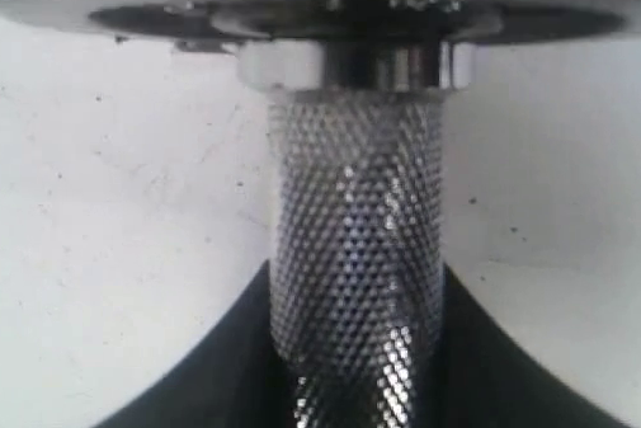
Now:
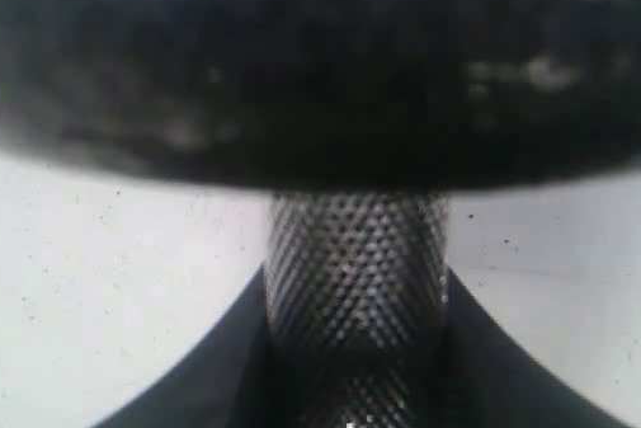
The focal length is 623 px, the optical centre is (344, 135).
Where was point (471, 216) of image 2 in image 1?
[473, 200]
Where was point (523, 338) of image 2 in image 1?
[531, 339]
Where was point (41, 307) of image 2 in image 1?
out of view
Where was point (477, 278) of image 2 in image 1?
[480, 272]
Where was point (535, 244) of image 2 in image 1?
[546, 233]
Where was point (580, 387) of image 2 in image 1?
[594, 394]
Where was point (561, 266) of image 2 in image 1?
[576, 258]
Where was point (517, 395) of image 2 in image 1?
on the gripper
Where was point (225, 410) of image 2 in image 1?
on the gripper
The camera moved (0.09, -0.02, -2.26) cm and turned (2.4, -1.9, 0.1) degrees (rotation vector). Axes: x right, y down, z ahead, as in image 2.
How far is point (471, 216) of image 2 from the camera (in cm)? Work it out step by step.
Same point in image 1: (473, 200)
Lens distortion: small
Without the rotation = (473, 200) rotated by (-2.4, 1.9, -0.1) degrees = (496, 227)
Parallax in x = 496 - 471 = 25 px
Pixels from centre = 496 - 344 = 152 px
Depth = (focal length × move right - pixels from centre × move ahead) / parallax = (623 × 0.09 - 152 × (-2.26)) / 25 = (56.07 - (-343.52)) / 25 = 399.59 / 25 = 16.0 cm
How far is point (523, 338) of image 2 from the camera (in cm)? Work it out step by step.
Same point in image 1: (531, 339)
Lens distortion: small
Without the rotation = (531, 339) rotated by (-2.4, 1.9, -0.1) degrees = (557, 370)
Parallax in x = 557 - 523 = 34 px
Pixels from centre = 557 - 344 = 213 px
Depth = (focal length × move right - pixels from centre × move ahead) / parallax = (623 × 0.09 - 213 × (-2.26)) / 34 = (56.07 - (-481.38)) / 34 = 537.45 / 34 = 15.8 cm
